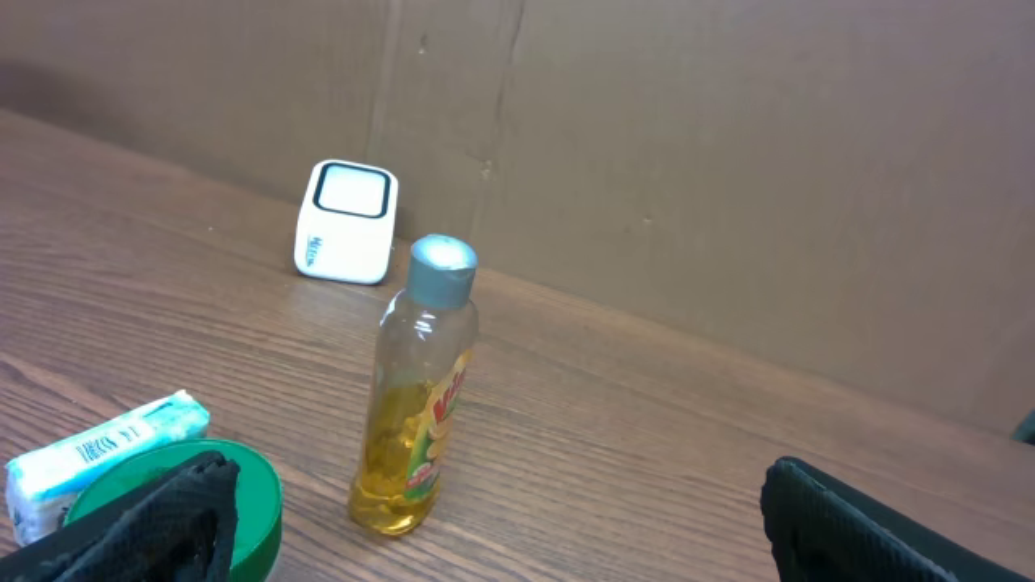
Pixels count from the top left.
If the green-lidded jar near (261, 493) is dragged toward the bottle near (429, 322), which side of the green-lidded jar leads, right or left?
right

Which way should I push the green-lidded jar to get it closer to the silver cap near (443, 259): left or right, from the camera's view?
right

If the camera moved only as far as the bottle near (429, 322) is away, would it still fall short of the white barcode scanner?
yes

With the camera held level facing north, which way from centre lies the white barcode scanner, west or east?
west

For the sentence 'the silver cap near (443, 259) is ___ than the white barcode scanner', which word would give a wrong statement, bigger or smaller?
bigger

